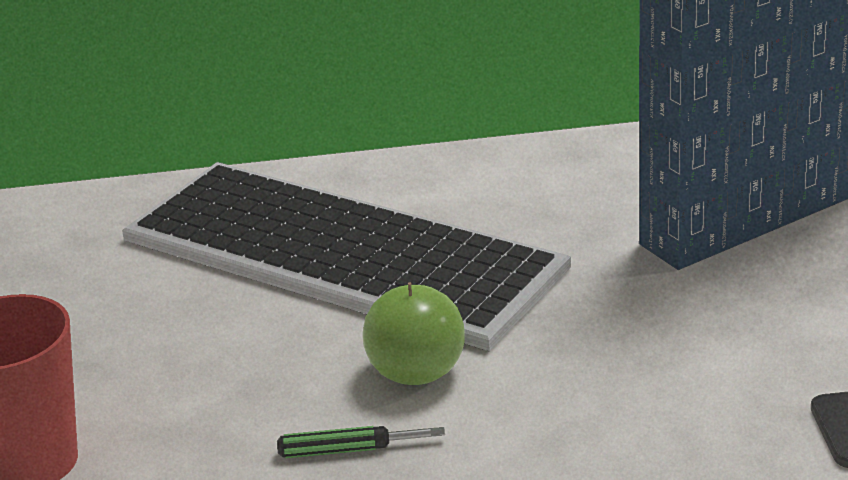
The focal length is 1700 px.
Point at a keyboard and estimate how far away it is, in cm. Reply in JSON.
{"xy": [346, 248], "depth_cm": 137.2}
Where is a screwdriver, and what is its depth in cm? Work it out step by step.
Position in the image: (346, 440)
Endpoints: (277, 447), (444, 431)
Span in pixels = sqrt((444 - 277)^2 + (447 - 431)^2) = 168 px
True span: about 11.6 cm
Depth = focal length * true span / span in pixels = 1700 * 11.6 / 168 = 117.4 cm
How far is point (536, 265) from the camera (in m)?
1.332
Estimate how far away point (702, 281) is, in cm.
132.8
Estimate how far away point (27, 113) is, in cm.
358.3
